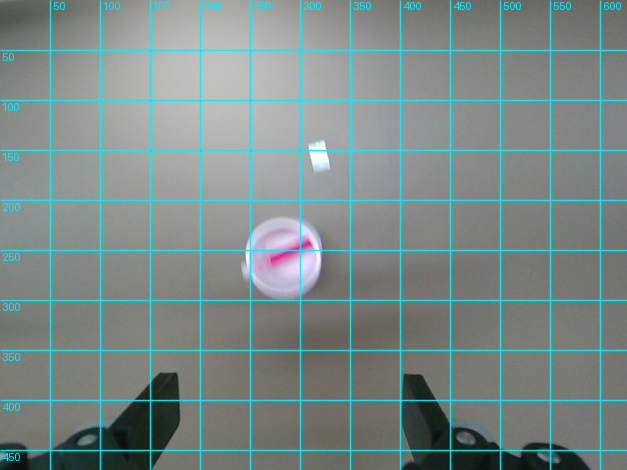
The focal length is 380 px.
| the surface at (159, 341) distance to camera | 57 centimetres |
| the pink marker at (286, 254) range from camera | 52 centimetres |
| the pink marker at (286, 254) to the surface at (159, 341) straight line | 24 centimetres |
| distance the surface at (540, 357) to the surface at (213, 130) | 56 centimetres |
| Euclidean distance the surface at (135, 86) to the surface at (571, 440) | 81 centimetres |
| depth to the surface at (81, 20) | 52 centimetres |
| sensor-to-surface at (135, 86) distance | 53 centimetres |
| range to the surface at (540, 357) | 54 centimetres |
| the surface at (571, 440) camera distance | 55 centimetres |
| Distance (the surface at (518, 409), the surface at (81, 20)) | 83 centimetres |
